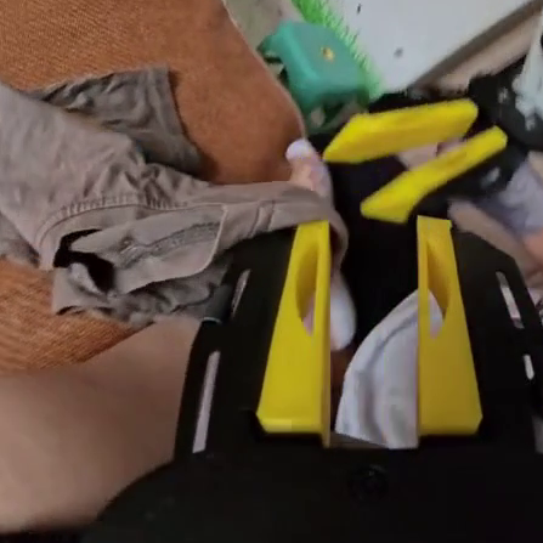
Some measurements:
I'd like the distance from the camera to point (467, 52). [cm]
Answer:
About 169.3 centimetres.
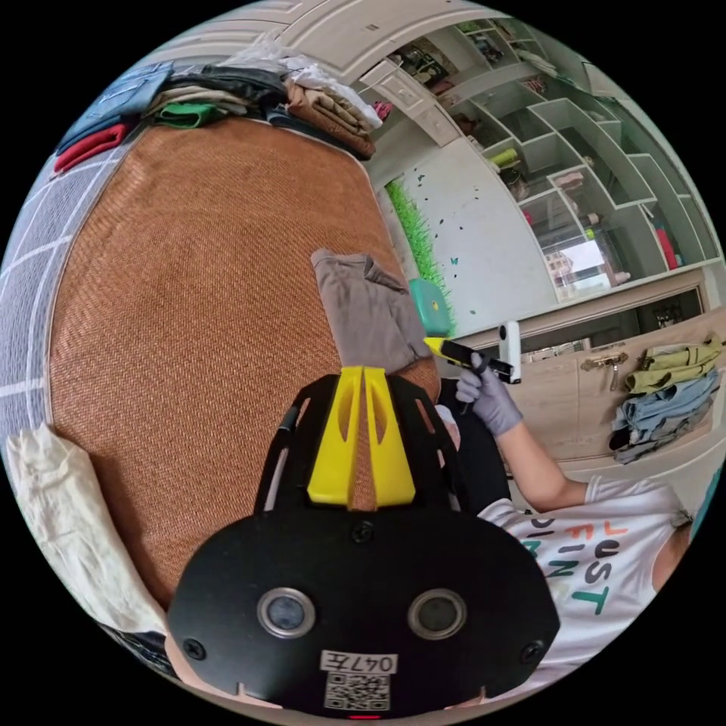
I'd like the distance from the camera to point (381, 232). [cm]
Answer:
About 89.3 centimetres.
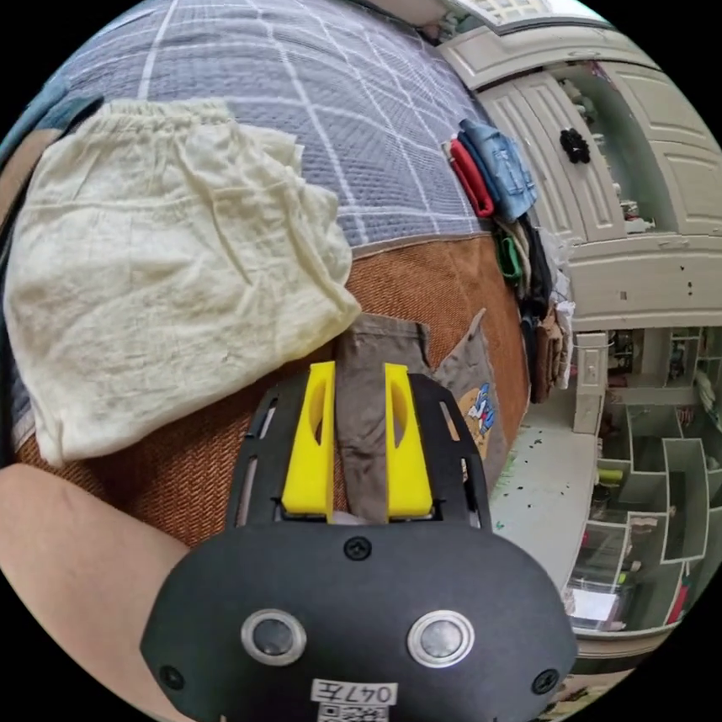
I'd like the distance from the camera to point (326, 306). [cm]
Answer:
About 32.1 centimetres.
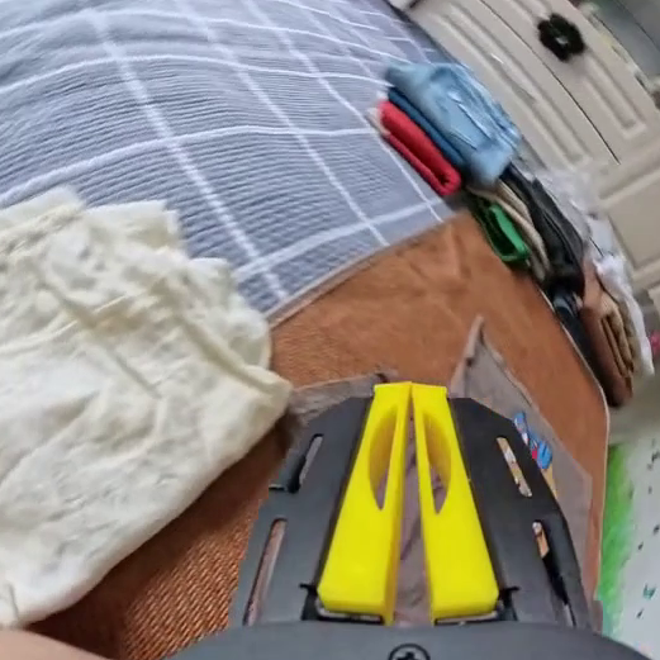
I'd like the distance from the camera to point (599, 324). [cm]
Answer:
About 126.7 centimetres.
